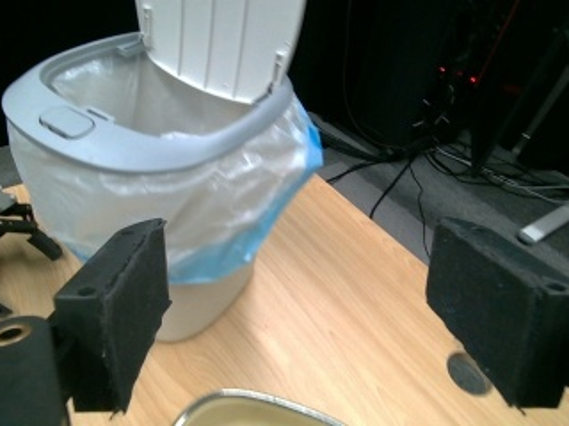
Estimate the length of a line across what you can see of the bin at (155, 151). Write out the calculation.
Real size: about 22.6 cm
Edges: (25, 185), (320, 152)
Apparent size = sqrt((320 - 25)^2 + (185 - 152)^2) = 297 px
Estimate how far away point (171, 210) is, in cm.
25.1
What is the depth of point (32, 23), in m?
1.21
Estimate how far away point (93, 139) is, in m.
0.24
